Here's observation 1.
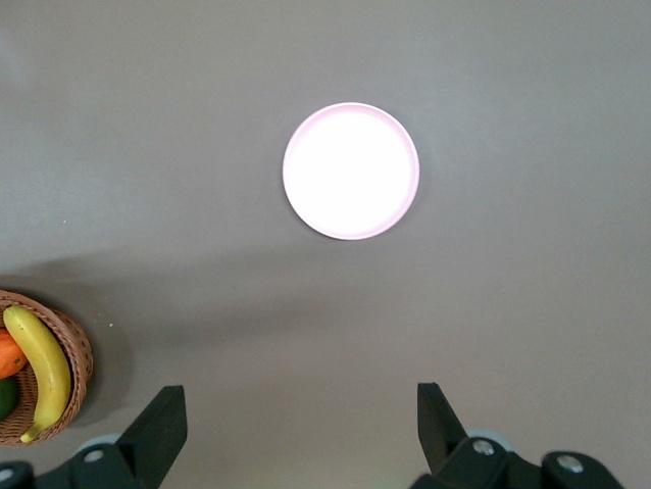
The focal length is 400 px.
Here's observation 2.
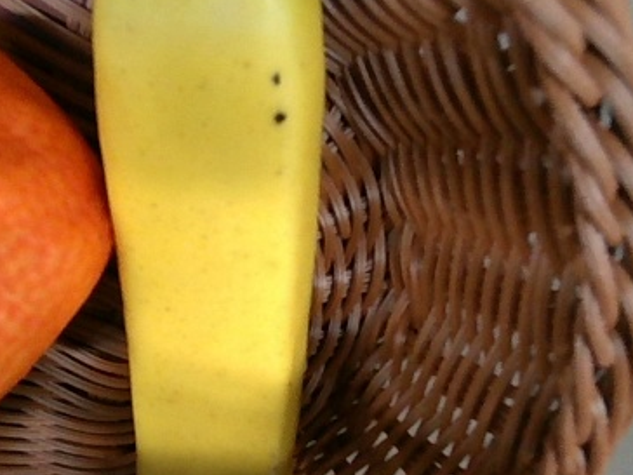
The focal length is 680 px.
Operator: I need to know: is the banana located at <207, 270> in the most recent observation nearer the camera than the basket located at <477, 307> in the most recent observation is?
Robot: Yes
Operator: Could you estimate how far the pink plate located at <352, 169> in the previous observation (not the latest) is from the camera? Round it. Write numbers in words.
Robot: Fifty-nine centimetres
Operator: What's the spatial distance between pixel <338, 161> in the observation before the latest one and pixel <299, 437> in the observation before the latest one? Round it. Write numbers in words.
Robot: Forty-six centimetres
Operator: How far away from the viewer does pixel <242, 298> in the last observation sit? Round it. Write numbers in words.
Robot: Twelve centimetres
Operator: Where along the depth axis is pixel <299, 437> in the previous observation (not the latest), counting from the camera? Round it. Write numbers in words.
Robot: Sixty-six centimetres
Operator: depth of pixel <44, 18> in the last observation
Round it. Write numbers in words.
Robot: Thirteen centimetres
